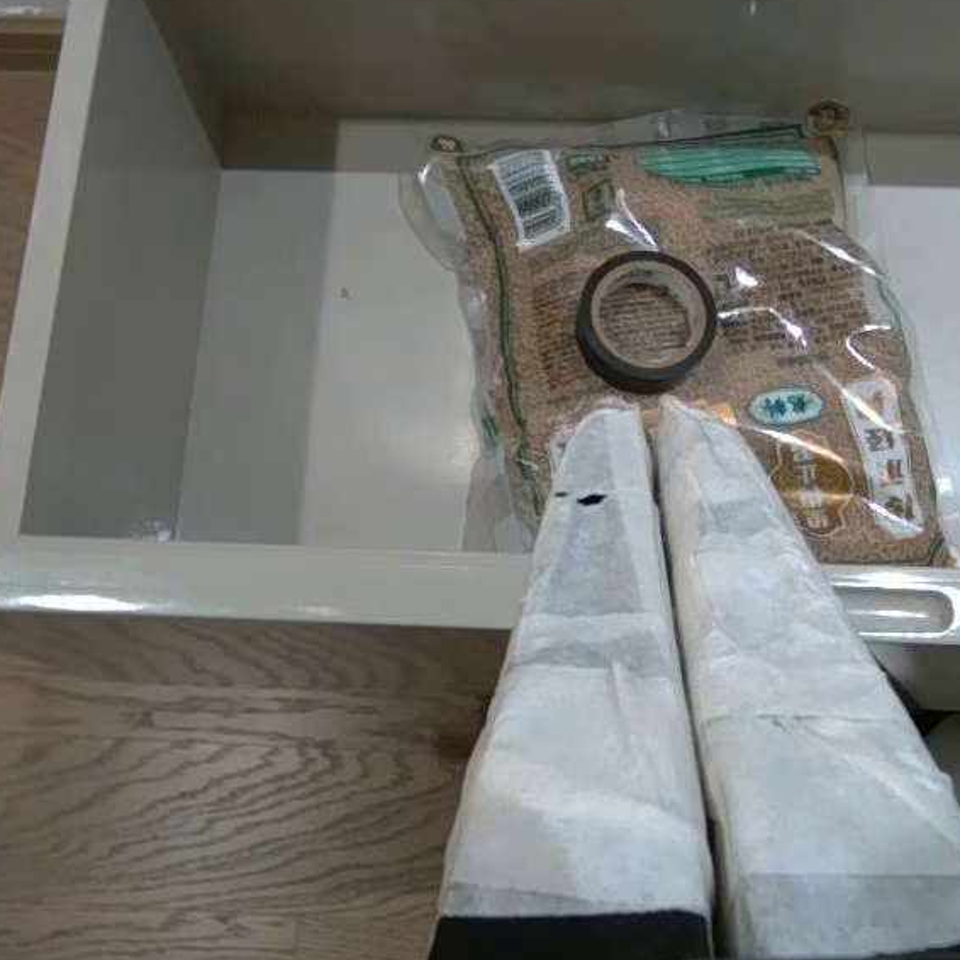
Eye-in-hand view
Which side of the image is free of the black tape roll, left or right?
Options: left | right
left
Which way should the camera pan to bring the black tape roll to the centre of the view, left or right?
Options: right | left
right
